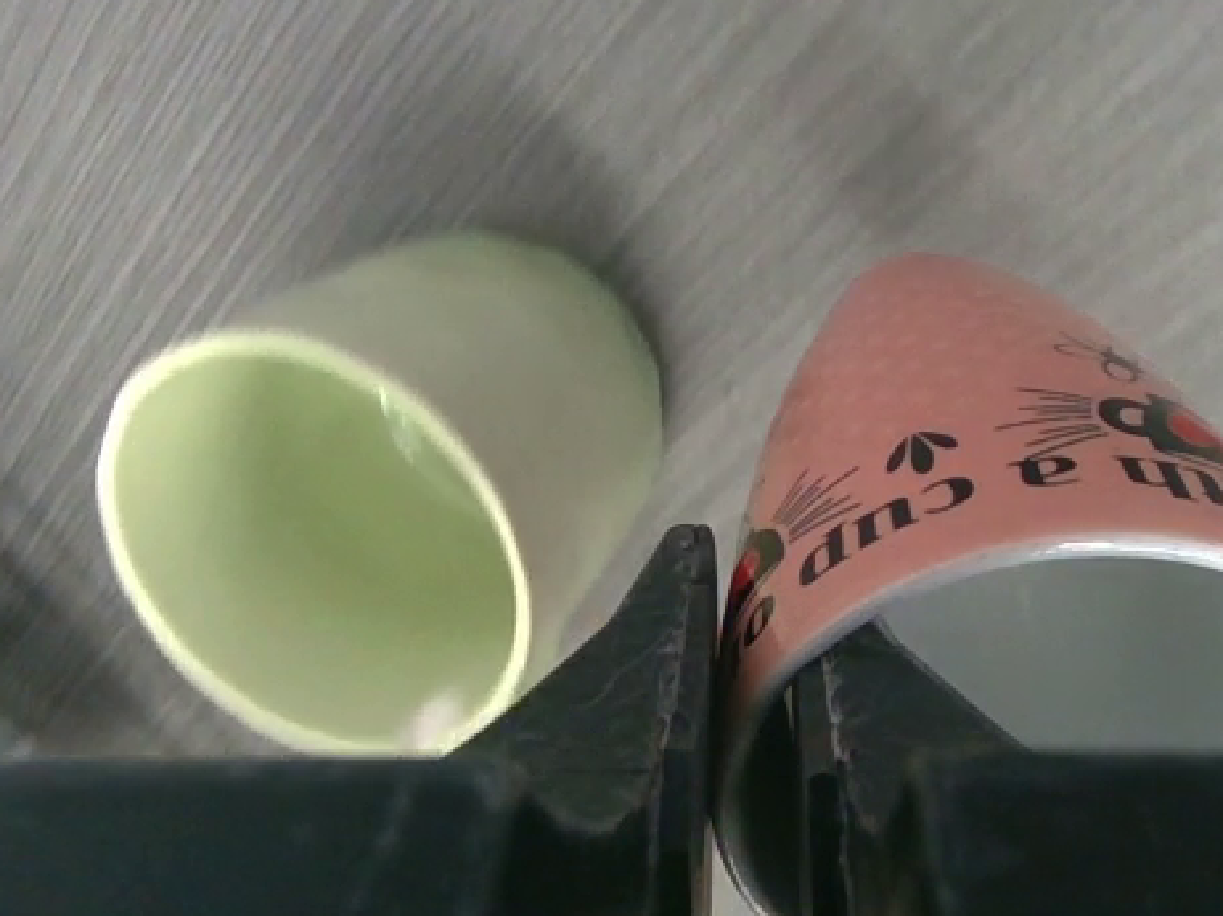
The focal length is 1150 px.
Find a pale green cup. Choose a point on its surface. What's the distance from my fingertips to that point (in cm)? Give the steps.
Where the fingertips would meet: pixel (759, 569), depth: about 14.9 cm
Pale green cup: pixel (379, 461), depth: about 27.6 cm
Forward = object depth - fingertip depth = 27.6 - 14.9 = 12.7 cm
Right of the fingertips: about -9.4 cm
Down from the fingertips: about -1.0 cm
Total distance = sqrt(forward^2 + right^2 + down^2) = sqrt(12.7^2 + (-9.4)^2 + (-1.0)^2) = 15.8 cm
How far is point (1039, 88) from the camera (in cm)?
22.8
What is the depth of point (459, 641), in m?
0.242
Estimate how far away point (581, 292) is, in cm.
25.0
